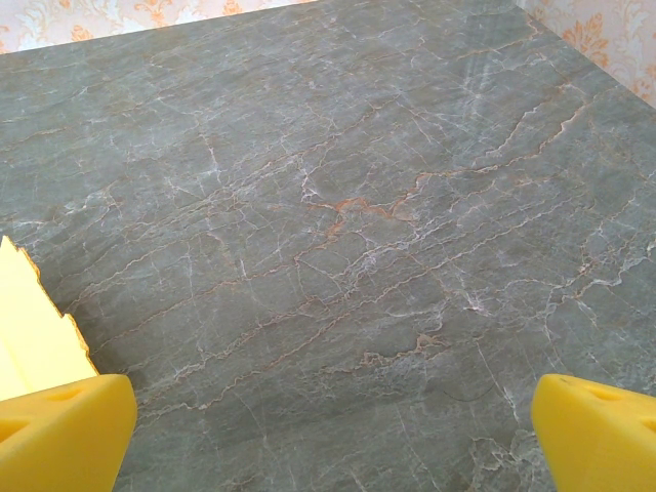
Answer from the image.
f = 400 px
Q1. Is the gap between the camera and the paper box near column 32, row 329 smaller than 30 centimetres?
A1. Yes.

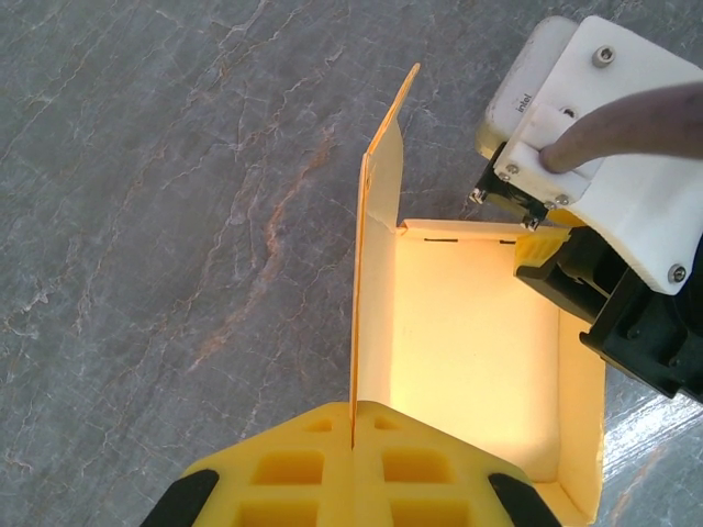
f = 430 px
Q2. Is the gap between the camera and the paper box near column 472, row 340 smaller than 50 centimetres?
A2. Yes.

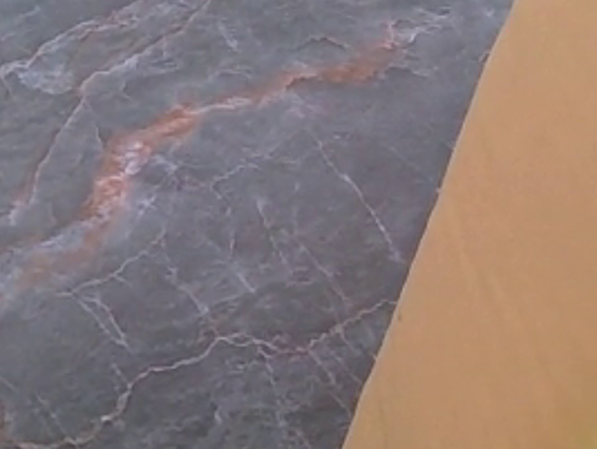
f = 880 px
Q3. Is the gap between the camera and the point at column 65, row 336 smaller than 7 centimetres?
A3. No.

